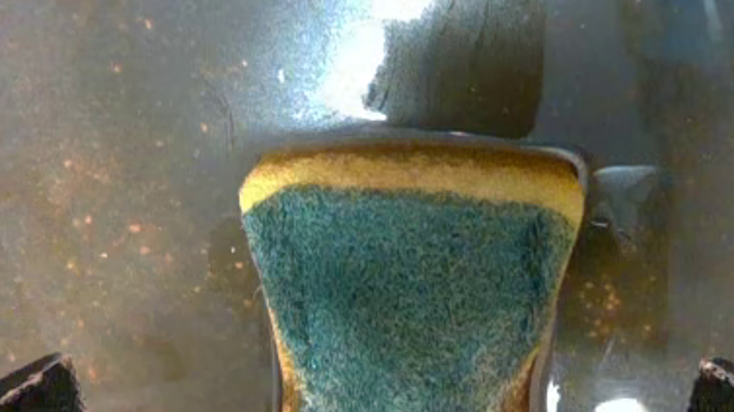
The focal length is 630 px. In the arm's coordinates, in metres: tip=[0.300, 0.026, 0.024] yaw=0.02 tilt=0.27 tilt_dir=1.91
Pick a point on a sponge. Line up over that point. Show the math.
Sponge: at (417, 296)
Going straight down, the gripper lands at: (386, 355)
Offset right in the picture ≈ 0.005 m
Offset up in the picture ≈ 0.010 m
Picture right, in the arm's axes = (cos(yaw), sin(yaw)) = (cos(0.02), sin(0.02)) = (1.000, 0.020)
Picture up, in the arm's axes = (-sin(yaw), cos(yaw)) = (-0.020, 1.000)
Move = offset right × picture right + offset up × picture up = 0.005 × (1.000, 0.020) + 0.010 × (-0.020, 1.000) = (0.005, 0.010) m
Goal = tip + move = (0.300, 0.026) + (0.005, 0.010) = (0.305, 0.036) m
Length of the move = √(0.005² + 0.010²) = 0.011 m
Lined up to begin with (within 0.02 m)? 0.011 < 0.02, so yes
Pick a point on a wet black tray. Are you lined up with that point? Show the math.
Wet black tray: at (57, 43)
Going straight down, the gripper lands at: (386, 355)
Offset right in the picture ≈ -0.068 m
Offset up in the picture ≈ 0.051 m
Picture right, in the arm's axes = (cos(yaw), sin(yaw)) = (cos(0.02), sin(0.02)) = (1.000, 0.020)
Picture up, in the arm's axes = (-sin(yaw), cos(yaw)) = (-0.020, 1.000)
Move = offset right × picture right + offset up × picture up = -0.068 × (1.000, 0.020) + 0.051 × (-0.020, 1.000) = (-0.069, 0.050) m
Goal = tip + move = (0.300, 0.026) + (-0.069, 0.050) = (0.231, 0.076) m
Length of the move = √((-0.069)² + 0.050²) = 0.085 m
Lined up (within 0.02 m)? 0.085 ≥ 0.02, so no
